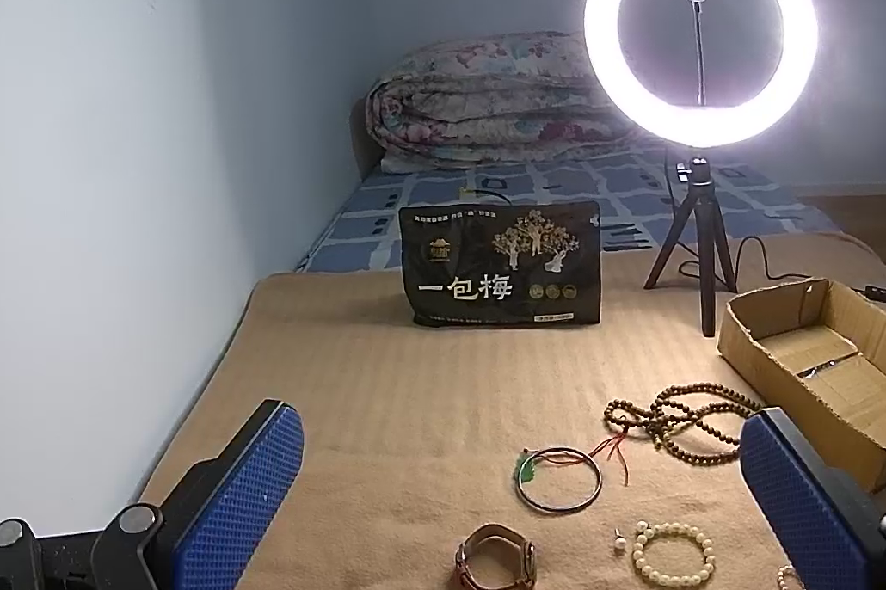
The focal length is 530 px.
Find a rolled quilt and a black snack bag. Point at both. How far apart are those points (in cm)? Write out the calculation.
Rolled quilt: at (481, 103), depth ≈ 127.7 cm
Black snack bag: at (502, 267), depth ≈ 62.0 cm
Gap in the image plane ≈ 39.9 cm
Depth gap = 127.7 - 62.0 = 65.7 cm
Distance = √(gap in the image plane² + depth gap²) = √(39.9² + 65.7²) = 76.9 cm
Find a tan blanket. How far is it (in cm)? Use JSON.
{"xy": [386, 387], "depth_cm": 53.5}
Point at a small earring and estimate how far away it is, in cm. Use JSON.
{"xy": [620, 543], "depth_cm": 34.4}
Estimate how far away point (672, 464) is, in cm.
41.2
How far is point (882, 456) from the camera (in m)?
0.310
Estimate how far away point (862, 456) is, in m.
0.329
